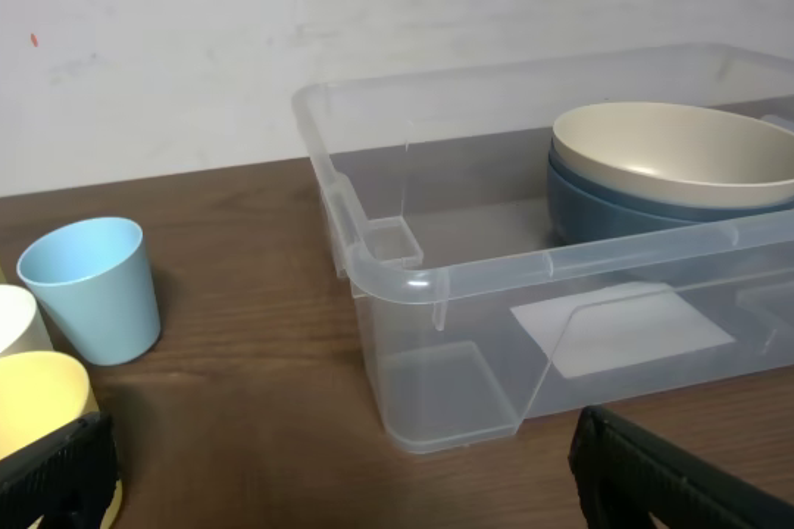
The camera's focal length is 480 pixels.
Moving straight along its axis, the tool tip reaches the level of the blue bowl near <678, 212> after 215 millimetres.
Taken left-right from the claw, the blue bowl near <678, 212> is located 219 millimetres to the right.
The gap from the gripper tips to the container near <522, 328> is around 143 millimetres.
